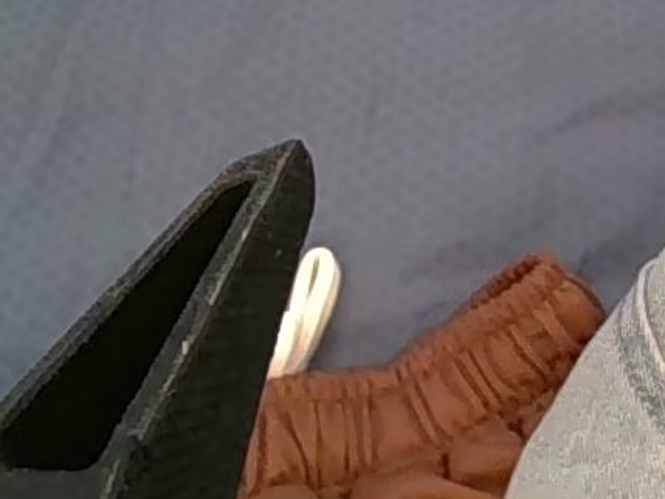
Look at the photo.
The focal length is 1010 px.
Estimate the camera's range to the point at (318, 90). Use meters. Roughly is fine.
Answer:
about 0.44 m
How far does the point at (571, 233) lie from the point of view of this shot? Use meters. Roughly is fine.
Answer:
about 0.39 m
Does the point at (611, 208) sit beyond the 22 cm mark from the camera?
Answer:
yes
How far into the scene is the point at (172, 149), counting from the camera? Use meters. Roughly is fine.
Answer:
about 0.44 m
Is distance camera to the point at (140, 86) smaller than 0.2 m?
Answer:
no
